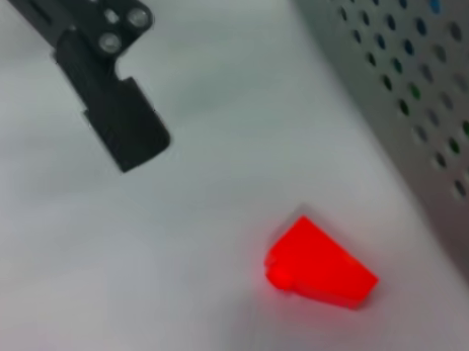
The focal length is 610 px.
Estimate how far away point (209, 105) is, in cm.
24.1
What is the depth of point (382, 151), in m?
0.228
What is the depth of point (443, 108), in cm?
17.8
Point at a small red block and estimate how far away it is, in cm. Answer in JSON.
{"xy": [321, 268], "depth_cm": 19.8}
